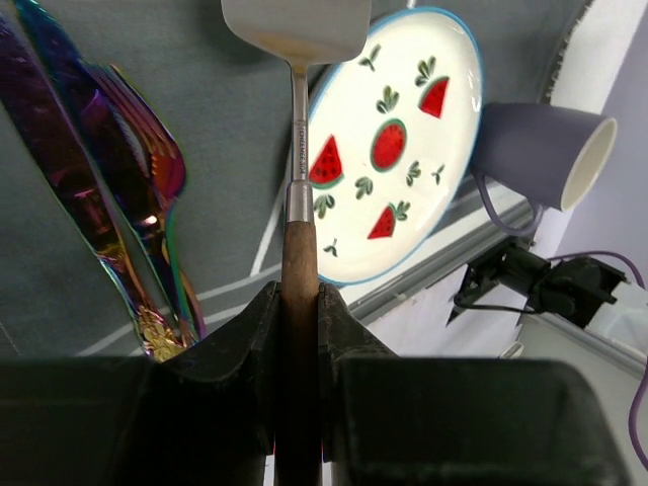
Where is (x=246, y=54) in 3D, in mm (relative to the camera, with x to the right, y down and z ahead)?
(-35, -96, 196)

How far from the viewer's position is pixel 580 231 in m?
0.784

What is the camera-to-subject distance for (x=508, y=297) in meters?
0.739

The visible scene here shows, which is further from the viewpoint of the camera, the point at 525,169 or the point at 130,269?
the point at 525,169

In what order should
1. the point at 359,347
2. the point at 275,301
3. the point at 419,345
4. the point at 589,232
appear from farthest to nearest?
1. the point at 589,232
2. the point at 419,345
3. the point at 275,301
4. the point at 359,347

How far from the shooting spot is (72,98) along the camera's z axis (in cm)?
15.7

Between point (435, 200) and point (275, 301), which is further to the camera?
point (435, 200)

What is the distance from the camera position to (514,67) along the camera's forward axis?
368mm

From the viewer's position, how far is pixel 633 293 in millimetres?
486

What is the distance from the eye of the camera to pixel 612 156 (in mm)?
693

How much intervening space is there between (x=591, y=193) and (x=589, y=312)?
0.352 m

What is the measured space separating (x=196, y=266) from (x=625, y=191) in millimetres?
784

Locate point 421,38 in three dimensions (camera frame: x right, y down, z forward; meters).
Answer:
(0.071, -0.140, 0.265)

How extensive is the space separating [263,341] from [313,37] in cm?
12.0

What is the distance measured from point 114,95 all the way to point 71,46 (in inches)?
0.87

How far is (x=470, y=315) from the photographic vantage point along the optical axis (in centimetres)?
65.8

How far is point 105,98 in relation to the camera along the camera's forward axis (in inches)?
6.46

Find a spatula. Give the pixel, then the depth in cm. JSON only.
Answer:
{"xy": [296, 28], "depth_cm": 15.0}
